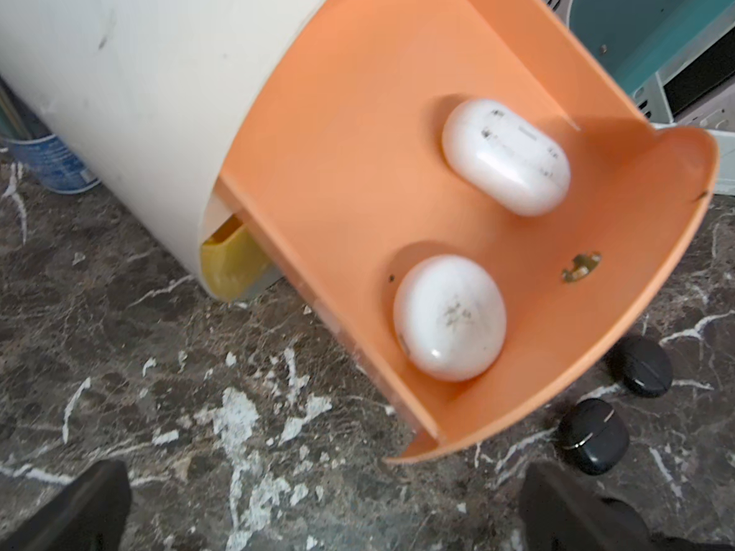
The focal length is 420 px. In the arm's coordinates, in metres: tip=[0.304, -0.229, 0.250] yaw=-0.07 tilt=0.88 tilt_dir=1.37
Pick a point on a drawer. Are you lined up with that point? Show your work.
Drawer: pixel (359, 185)
Spot straight below the gripper: (275, 449)
Error right in the picture ~ 0.025 m
Error up in the picture ~ 0.109 m
Picture right, in the arm's axes = (cos(yaw), sin(yaw)) = (cos(-0.07), sin(-0.07)) = (0.998, -0.070)
Picture up, in the arm's axes = (-sin(yaw), cos(yaw)) = (0.070, 0.998)
Move = error right * picture right + error up * picture up = 0.025 * (0.998, -0.070) + 0.109 * (0.070, 0.998) = (0.033, 0.107) m
Target = tip + move = (0.304, -0.229) + (0.033, 0.107) = (0.337, -0.122) m
Length of the move = sqrt(0.033**2 + 0.107**2) = 0.112 m
Lined up (within 0.02 m)? 0.112 >= 0.02, so no
